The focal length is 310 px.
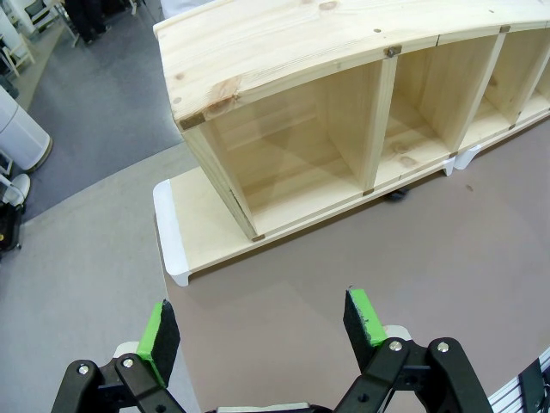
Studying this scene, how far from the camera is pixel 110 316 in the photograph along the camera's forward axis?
1205 millimetres

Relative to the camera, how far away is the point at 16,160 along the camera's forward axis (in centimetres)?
158.9

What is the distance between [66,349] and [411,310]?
4.929 feet

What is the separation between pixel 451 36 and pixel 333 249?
0.373 m

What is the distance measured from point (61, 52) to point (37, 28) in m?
1.716

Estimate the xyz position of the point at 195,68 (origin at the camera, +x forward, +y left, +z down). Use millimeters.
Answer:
(277, 78, -140)

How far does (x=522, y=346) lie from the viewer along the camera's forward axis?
376 mm

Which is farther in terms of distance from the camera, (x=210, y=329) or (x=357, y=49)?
(x=210, y=329)

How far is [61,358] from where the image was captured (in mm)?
1142

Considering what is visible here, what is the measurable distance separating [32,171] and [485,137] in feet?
8.156

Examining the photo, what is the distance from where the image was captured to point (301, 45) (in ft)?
0.872

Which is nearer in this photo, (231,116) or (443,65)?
(443,65)

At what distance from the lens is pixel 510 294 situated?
0.422 metres

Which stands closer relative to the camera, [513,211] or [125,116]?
[513,211]

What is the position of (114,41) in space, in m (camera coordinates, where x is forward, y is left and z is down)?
(2.312, 1.477, -1.563)

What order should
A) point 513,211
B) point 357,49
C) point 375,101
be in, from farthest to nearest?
point 513,211 → point 375,101 → point 357,49

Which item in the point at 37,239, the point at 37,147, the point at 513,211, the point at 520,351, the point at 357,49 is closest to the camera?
the point at 357,49

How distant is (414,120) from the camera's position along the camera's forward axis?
0.529m

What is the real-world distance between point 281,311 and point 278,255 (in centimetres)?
9.6

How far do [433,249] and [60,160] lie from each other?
213.1 cm

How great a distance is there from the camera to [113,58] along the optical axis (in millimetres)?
2158

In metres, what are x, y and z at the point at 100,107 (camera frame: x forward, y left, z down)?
(1.860, 1.221, -0.727)

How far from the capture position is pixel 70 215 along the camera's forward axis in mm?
1491
